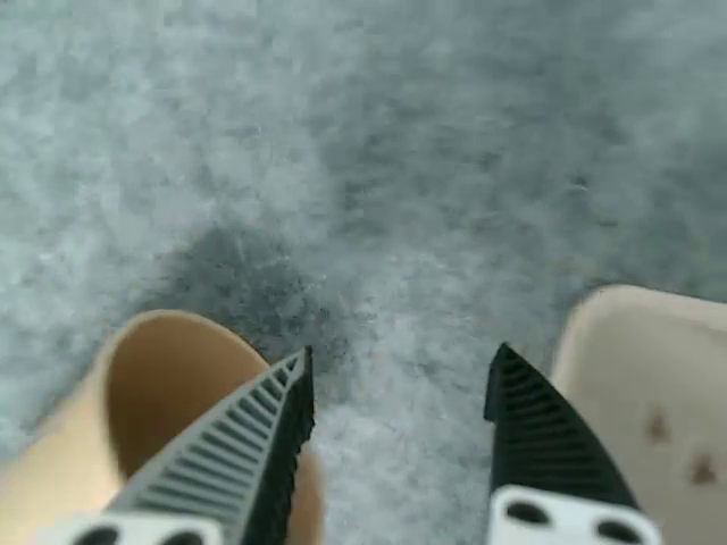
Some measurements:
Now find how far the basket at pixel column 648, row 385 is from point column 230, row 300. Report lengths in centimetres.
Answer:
12.4 centimetres.
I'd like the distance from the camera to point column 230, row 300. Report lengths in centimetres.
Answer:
14.6 centimetres.
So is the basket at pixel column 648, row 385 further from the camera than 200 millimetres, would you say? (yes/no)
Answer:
No.
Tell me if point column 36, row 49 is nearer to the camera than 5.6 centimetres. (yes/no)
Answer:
No.
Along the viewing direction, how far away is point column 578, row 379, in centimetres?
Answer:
15.7 centimetres.
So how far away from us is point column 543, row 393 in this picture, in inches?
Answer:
3.9 inches.
